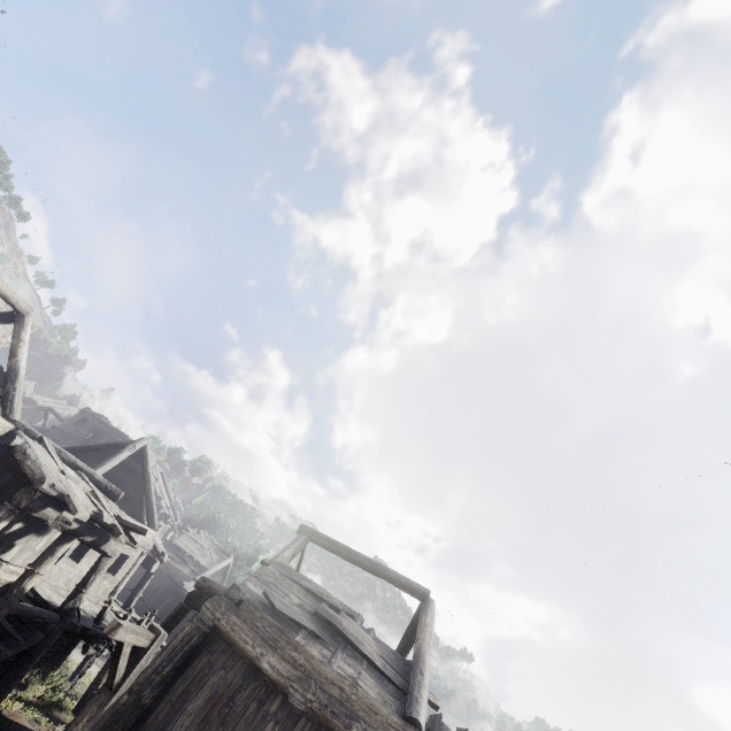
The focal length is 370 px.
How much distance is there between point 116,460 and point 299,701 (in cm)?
1509

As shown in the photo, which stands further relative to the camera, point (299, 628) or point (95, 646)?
point (95, 646)

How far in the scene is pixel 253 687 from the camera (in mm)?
7360

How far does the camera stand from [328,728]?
7.02 m

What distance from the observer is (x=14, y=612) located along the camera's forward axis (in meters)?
9.90

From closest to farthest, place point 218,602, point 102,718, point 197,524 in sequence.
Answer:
point 102,718
point 218,602
point 197,524

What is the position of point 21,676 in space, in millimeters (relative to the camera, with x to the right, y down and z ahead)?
(-10000, 9035, 10649)

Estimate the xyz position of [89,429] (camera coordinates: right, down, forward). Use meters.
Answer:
(-25.87, 6.01, 34.34)

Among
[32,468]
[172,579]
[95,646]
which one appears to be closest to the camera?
[32,468]

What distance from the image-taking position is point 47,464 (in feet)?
34.0

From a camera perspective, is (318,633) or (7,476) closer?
(318,633)

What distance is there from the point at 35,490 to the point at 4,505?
615 mm

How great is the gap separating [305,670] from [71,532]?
26.4 feet

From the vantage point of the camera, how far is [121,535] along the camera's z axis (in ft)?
36.5

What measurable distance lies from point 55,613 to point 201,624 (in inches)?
280

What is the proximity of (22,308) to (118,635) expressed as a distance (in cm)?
1309

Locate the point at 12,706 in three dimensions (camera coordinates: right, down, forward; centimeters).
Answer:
(-1106, 1066, 1147)

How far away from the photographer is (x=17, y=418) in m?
10.6

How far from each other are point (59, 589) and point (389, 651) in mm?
12614

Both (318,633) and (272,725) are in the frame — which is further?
(318,633)

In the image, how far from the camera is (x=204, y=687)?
7308 mm

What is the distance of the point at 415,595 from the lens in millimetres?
12163

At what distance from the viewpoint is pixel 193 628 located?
7700 mm
